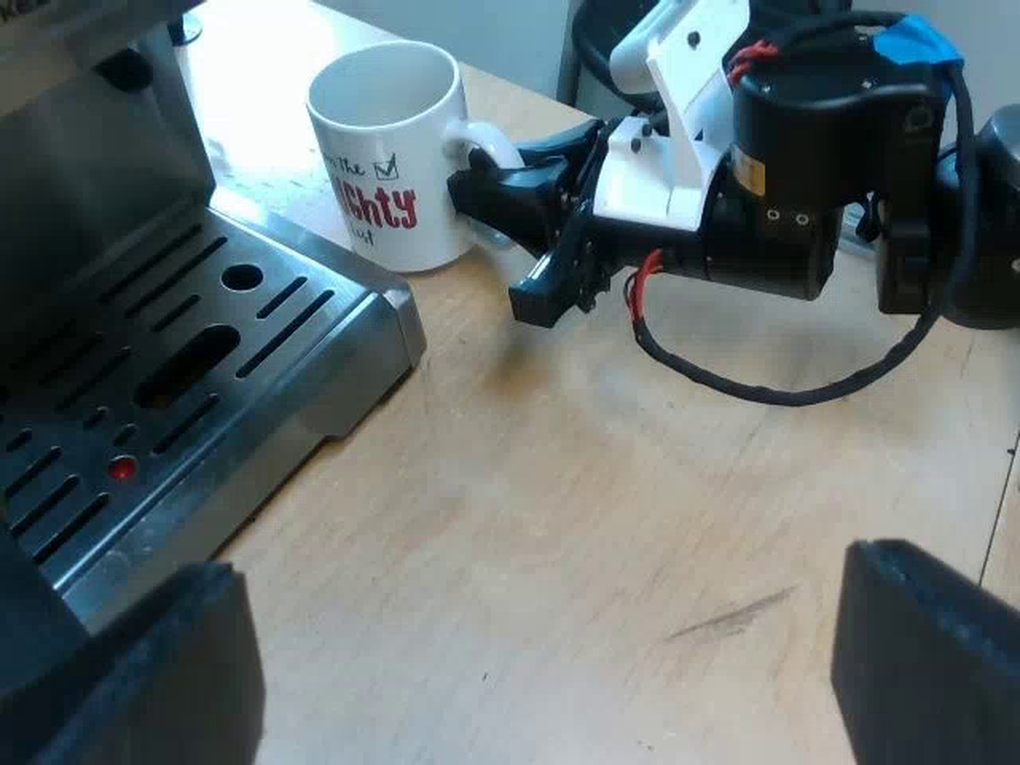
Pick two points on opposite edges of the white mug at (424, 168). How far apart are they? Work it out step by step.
Actual span ≈ 11.7 cm
Edge pixels: (379, 45), (458, 257)
Apparent span = √((458 − 379)² + (257 − 45)²) = 226 px
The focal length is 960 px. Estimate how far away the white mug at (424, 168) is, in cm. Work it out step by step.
Distance = focal length × actual span / apparent span = 960 × 11.7 / 226 = 49.7 cm
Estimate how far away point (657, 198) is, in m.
0.409
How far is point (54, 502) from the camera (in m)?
0.372
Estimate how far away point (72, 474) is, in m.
0.379
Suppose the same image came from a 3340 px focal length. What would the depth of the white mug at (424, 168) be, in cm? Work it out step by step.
Distance = focal length × actual span / apparent span = 3340 × 11.7 / 226 = 172.9 cm
